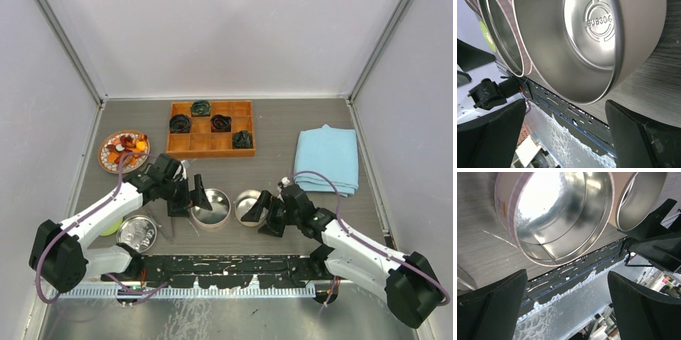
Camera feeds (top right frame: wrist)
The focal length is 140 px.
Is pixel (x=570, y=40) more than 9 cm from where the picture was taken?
Yes
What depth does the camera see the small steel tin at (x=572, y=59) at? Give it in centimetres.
16.4
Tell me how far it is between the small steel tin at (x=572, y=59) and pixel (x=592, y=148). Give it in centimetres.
21.4
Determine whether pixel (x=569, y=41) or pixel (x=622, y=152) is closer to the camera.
pixel (x=622, y=152)
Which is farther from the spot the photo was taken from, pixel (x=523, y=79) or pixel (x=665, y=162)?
pixel (x=523, y=79)
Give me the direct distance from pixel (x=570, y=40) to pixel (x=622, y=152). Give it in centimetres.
12.8
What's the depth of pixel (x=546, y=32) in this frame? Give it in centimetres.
15.3
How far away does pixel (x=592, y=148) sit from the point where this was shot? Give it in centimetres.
29.2
